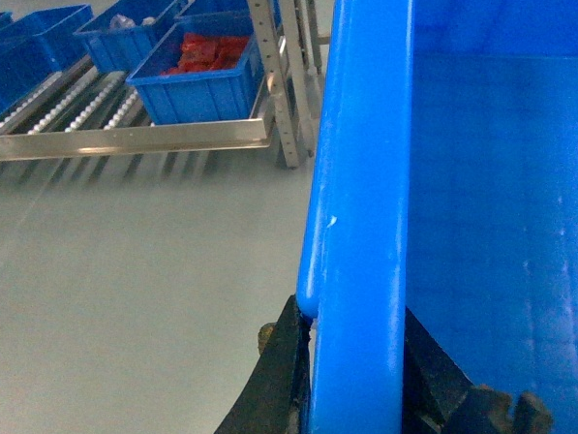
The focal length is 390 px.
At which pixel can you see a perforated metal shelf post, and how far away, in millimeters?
[277, 77], 1153 millimeters

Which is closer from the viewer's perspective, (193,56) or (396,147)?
(396,147)

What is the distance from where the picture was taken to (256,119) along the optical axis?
115.3 centimetres

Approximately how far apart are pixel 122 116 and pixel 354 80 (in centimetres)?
149.6

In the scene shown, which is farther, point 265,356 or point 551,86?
point 551,86

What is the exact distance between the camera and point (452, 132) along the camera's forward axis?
0.250 m

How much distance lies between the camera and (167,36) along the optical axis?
4.508ft

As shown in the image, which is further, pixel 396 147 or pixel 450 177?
pixel 450 177

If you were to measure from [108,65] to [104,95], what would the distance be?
189 millimetres

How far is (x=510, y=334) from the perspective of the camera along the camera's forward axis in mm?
203

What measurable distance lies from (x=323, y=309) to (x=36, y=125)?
5.700ft

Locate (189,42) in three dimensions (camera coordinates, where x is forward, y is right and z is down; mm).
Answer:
(1436, -360, -634)

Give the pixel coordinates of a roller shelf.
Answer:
[132, 137]

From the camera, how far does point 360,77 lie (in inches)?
3.12

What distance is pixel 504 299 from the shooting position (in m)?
0.209

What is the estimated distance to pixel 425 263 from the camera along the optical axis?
0.749ft

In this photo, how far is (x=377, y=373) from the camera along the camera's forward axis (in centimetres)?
6.3

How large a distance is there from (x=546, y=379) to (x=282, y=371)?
19.2 centimetres

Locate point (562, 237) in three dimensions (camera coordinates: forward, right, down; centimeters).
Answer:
(22.3, 16.1, 1.2)
